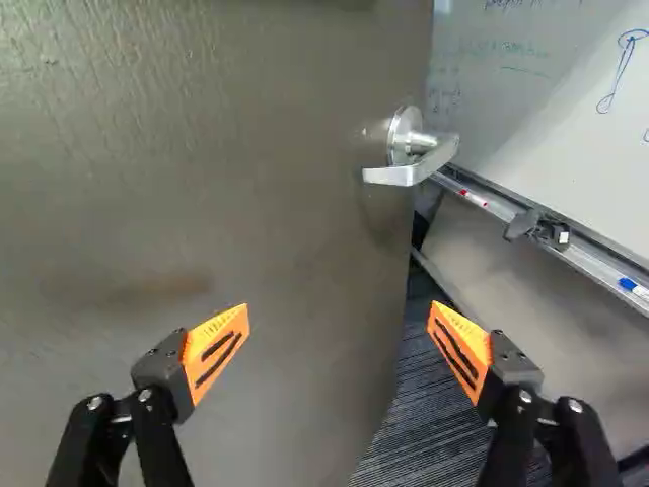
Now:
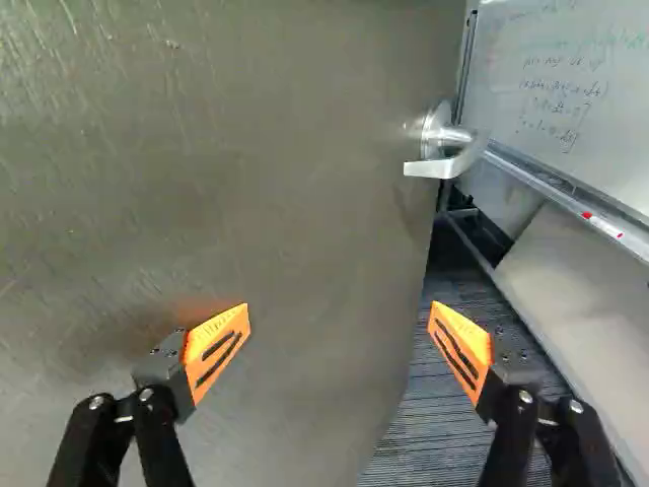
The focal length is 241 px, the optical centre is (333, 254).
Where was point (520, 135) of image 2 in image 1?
hidden
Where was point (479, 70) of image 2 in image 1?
hidden
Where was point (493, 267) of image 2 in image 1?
[417, 246]
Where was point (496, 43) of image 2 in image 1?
hidden
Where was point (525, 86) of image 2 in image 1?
hidden
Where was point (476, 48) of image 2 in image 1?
hidden
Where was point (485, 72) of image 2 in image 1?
hidden
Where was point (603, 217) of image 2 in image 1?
[475, 192]
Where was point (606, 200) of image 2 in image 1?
[477, 177]
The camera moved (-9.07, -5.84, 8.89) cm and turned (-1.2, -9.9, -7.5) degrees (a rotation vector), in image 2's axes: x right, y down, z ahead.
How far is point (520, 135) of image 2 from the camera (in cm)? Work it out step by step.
In image 1: hidden, so can't triangulate
Estimated depth ≈ 97.3 cm
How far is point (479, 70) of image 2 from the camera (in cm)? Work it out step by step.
In image 1: hidden, so can't triangulate
Estimated depth ≈ 119.7 cm
